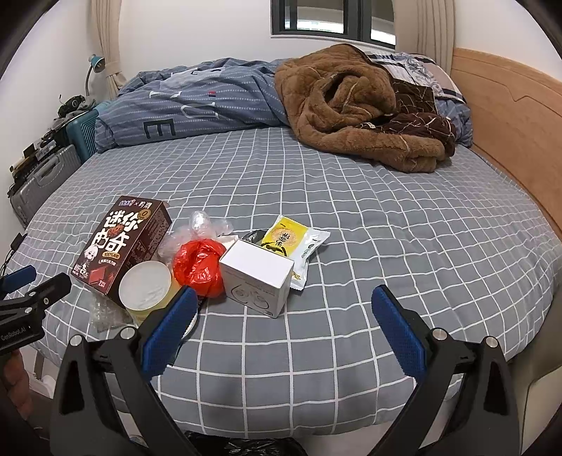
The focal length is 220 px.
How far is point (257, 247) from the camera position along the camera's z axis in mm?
236

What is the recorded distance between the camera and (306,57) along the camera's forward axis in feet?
2.538

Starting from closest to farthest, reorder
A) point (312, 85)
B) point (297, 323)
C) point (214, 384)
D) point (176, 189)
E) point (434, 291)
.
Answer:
point (214, 384) → point (297, 323) → point (434, 291) → point (176, 189) → point (312, 85)

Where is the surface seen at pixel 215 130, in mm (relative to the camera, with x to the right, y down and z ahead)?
(-287, -393, 772)

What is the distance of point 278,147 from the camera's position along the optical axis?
655 mm

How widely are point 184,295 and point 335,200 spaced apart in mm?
364

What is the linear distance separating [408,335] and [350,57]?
103.1cm

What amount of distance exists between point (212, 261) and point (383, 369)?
0.775 feet

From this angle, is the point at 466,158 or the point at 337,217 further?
the point at 466,158

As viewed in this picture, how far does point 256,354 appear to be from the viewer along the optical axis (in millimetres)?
201

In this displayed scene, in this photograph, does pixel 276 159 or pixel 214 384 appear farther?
pixel 276 159

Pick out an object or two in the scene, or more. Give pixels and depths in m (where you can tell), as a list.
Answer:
- small white box [258, 276]: 0.206 m
- brown cookie box [123, 241]: 0.210 m
- red plastic bag [198, 264]: 0.237 m
- black bag [242, 446]
- wooden headboard [509, 122]
- white lid [145, 289]: 0.177 m

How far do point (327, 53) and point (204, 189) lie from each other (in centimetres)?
83.7

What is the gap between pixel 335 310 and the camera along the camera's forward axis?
0.803 ft

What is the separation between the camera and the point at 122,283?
17.7 cm

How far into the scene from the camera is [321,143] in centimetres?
61.5

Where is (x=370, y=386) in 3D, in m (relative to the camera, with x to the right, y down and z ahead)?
(0.090, 0.171, 0.175)

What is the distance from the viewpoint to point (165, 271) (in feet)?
0.650
